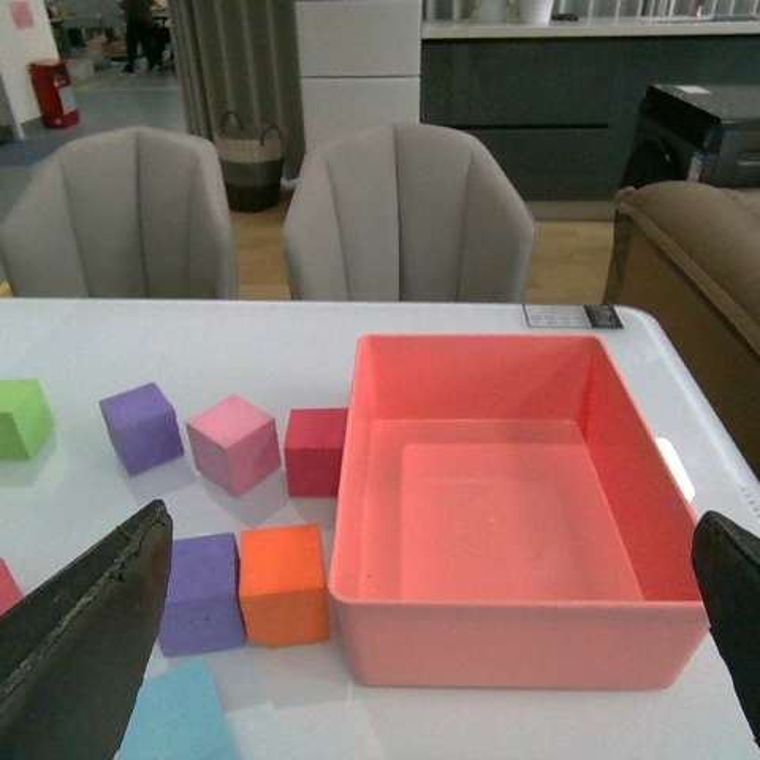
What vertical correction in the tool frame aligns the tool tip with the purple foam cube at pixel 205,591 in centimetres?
26.4 centimeters down

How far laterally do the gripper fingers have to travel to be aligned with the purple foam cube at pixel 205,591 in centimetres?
12.8 centimeters left

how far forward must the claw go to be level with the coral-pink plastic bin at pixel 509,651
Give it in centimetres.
18.7 centimeters

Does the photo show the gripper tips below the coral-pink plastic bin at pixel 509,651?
no

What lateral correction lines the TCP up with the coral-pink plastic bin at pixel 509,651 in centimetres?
7.4 centimeters right

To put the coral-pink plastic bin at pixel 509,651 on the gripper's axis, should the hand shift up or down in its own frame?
down

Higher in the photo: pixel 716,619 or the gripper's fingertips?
the gripper's fingertips

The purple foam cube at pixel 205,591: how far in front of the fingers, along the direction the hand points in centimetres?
22.4 centimeters

